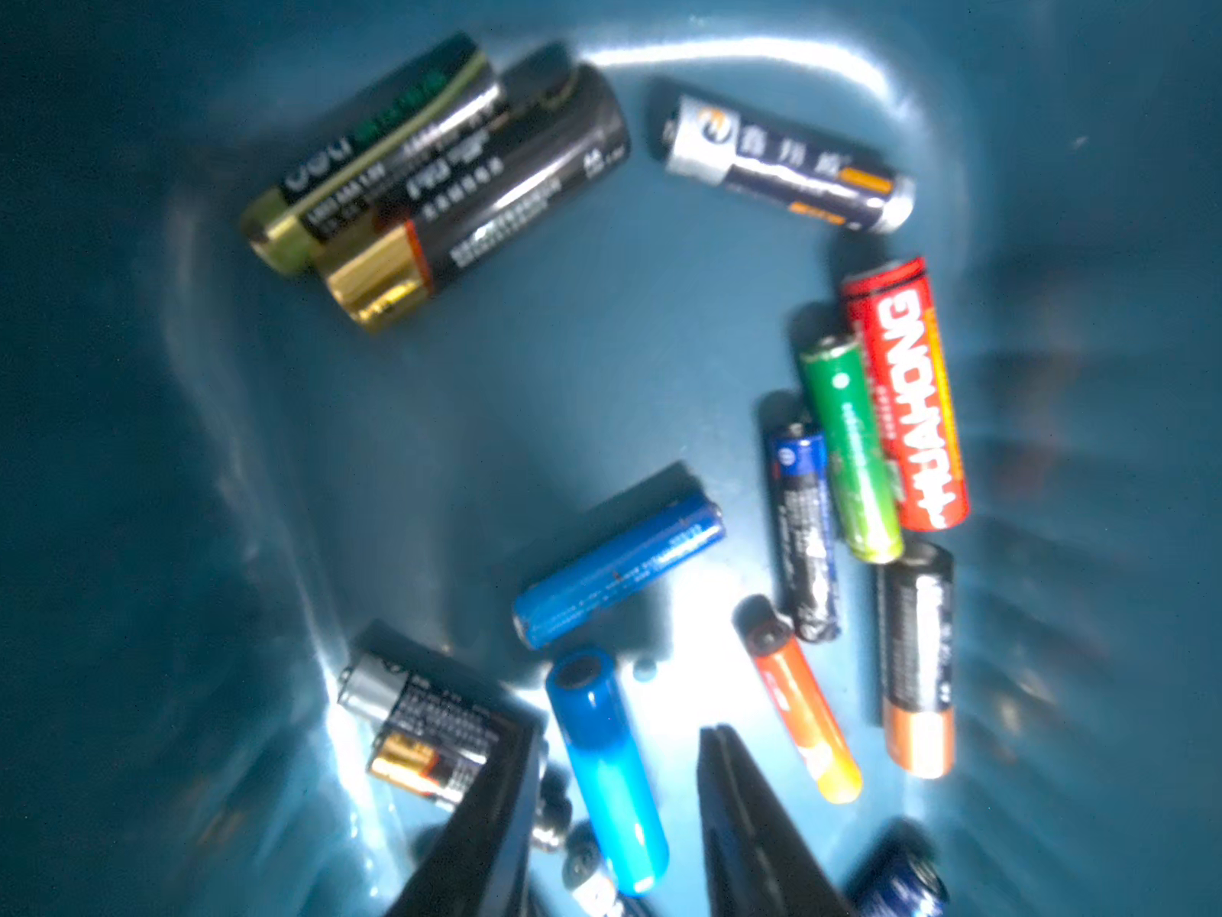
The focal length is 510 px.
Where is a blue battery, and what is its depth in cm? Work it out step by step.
Position in the image: (683, 529)
Edge pixels: (517, 628), (719, 509)
Span in the image = √((719 − 517)² + (628 − 509)²) = 234 px
True span ≈ 4.4 cm
Depth = focal length × true span ÷ span in the image = 510 × 4.4 ÷ 234 = 9.6 cm
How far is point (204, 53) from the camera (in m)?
0.070
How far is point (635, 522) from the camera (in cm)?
10.3
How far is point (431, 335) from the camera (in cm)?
8.9
